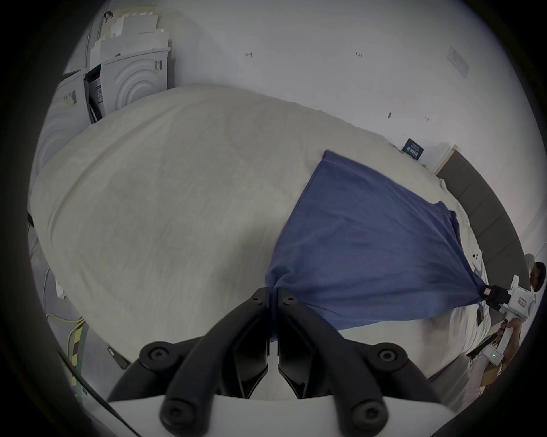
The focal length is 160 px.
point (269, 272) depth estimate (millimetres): 183
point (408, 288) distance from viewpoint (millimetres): 199
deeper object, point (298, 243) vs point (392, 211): point (392, 211)
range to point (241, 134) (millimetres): 360
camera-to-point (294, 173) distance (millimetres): 305
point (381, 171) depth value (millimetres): 429
